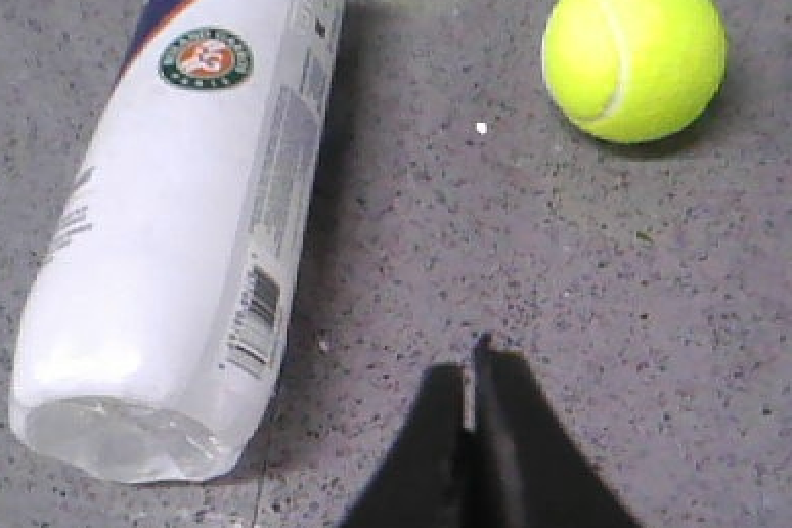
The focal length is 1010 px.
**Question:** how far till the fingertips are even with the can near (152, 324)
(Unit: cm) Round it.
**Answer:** around 14 centimeters

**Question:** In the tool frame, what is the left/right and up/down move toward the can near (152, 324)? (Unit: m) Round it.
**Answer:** 0.09 meters left; 0.06 meters down

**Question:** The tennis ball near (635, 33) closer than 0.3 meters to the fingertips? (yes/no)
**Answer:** yes

